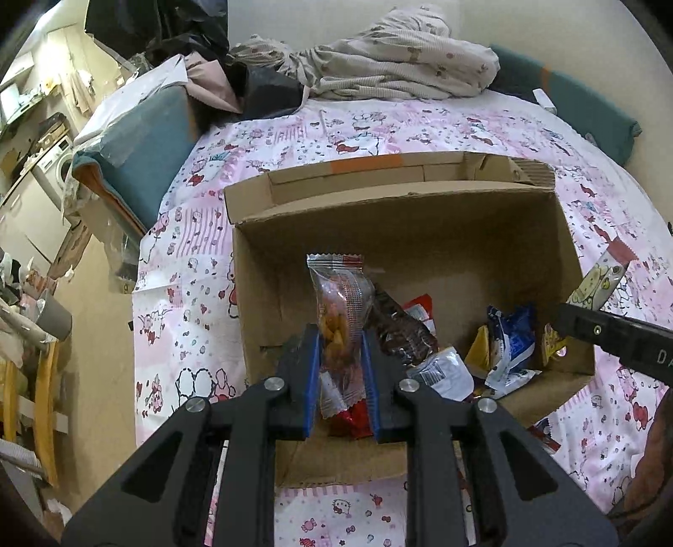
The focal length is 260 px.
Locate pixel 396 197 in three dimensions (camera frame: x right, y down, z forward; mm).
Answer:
(39, -49, 169)

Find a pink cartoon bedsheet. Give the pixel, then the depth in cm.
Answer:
[378, 126], 56.3 cm

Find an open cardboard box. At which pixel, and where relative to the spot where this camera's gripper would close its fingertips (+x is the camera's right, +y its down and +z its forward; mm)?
[420,219], offset (69, -76, 75)

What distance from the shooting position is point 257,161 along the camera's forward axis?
0.486 m

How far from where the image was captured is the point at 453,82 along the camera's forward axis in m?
0.688

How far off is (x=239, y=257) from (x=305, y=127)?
1.908 ft

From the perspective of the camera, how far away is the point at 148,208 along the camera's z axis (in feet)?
1.241

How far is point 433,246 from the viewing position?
0.262m

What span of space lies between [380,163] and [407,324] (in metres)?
0.224

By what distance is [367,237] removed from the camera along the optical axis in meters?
0.226

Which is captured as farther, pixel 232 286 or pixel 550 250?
pixel 232 286

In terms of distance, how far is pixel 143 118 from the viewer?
13.54 inches

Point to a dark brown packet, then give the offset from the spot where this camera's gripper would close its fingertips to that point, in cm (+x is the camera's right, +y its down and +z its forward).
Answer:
(400, 332), offset (5.2, 1.7, 7.6)

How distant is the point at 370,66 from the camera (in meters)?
0.674

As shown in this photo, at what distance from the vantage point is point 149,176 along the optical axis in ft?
1.258

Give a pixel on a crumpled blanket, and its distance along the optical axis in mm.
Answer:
(400,63), 655 mm

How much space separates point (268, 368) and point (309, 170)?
0.254m

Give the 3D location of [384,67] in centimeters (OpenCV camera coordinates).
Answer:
(15.4, -67.5, 66.5)

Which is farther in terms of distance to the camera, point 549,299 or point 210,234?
point 210,234

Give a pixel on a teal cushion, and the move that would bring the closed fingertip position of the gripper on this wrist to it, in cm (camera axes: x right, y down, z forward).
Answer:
(142, 142), offset (-37.9, -28.0, 21.9)

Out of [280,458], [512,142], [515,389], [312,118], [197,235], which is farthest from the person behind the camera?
[312,118]

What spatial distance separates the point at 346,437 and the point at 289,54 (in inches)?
51.43
